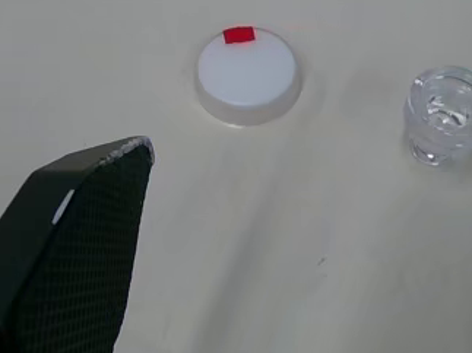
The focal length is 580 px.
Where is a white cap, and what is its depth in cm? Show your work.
Position in the image: (249, 80)
Edges: (196, 75), (300, 75)
Apparent size = 300 - 196 = 104 px
True size ≈ 3.7 cm
Depth = focal length × true size / apparent size = 580 × 3.7 / 104 = 20.6 cm
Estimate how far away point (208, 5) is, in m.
0.237
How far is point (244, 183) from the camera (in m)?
0.191
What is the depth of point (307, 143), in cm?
20.1
